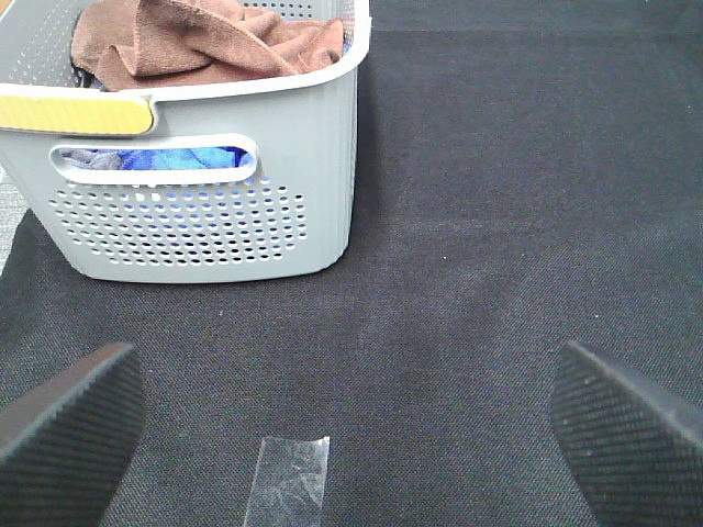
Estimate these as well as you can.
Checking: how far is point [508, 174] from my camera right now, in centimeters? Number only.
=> 51.9
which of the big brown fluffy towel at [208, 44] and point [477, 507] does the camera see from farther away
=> big brown fluffy towel at [208, 44]
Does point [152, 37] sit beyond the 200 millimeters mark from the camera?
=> Yes
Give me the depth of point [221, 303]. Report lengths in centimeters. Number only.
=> 42.9
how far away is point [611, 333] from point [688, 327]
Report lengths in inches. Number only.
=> 2.3
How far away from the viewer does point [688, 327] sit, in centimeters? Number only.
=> 41.0
